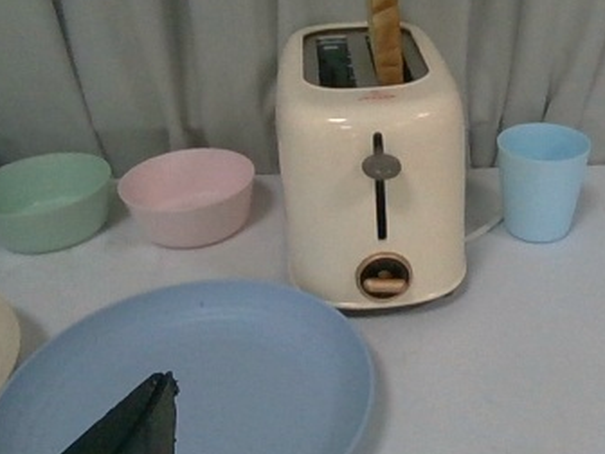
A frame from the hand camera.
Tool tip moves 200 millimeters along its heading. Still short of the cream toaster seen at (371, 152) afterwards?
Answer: yes
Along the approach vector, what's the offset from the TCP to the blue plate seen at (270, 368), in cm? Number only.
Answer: 29.0
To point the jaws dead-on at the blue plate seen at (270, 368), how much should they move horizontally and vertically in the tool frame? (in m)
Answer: left: 0.084, then down: 0.260
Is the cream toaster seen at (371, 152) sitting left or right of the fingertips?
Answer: left
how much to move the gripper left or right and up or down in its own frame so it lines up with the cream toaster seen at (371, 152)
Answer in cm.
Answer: left: 1.6, then down: 12.7
